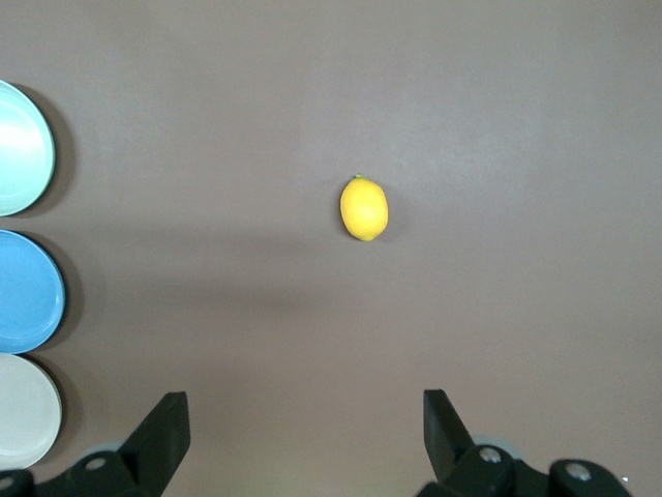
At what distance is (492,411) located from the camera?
0.624m

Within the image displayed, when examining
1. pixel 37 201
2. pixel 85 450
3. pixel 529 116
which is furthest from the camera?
pixel 85 450

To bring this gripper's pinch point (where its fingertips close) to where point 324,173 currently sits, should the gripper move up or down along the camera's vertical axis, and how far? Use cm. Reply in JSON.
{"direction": "up", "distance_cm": 16.9}

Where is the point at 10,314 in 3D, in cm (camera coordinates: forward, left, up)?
(62.6, 51.0, -10.1)

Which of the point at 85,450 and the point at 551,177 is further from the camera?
the point at 85,450

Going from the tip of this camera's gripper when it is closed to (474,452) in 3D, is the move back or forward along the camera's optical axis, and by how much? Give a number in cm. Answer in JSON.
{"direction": "back", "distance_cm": 5.7}

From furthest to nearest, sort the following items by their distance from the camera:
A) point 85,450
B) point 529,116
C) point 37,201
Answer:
point 85,450
point 37,201
point 529,116

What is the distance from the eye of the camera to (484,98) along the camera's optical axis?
1.787 feet

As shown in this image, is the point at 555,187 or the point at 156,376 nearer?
the point at 555,187

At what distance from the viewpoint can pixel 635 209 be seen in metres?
0.562

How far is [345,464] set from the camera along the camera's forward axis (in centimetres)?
64.9

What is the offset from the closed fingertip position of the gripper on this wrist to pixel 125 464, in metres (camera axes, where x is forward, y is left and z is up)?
(-0.055, 0.046, 0.001)

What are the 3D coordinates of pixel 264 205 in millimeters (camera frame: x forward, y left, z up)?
(585, 101, 65)

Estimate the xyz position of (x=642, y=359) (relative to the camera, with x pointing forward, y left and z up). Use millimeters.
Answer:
(601, -469, -166)

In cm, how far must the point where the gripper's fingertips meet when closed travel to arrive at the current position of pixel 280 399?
50.5

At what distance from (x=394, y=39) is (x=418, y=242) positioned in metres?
0.280

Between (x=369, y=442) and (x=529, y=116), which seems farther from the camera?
(x=369, y=442)

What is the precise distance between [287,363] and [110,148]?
415 mm

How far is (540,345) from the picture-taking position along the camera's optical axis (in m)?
0.603

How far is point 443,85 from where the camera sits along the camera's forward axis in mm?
545

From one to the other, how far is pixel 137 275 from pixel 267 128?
29.9cm

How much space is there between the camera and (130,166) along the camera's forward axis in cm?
58.3

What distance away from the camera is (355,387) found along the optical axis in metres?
0.624

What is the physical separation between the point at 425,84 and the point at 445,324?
13.64 inches

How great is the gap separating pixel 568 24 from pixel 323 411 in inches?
25.68

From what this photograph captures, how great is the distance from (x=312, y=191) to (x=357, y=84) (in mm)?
159

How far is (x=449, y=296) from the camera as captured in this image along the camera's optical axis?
595 millimetres
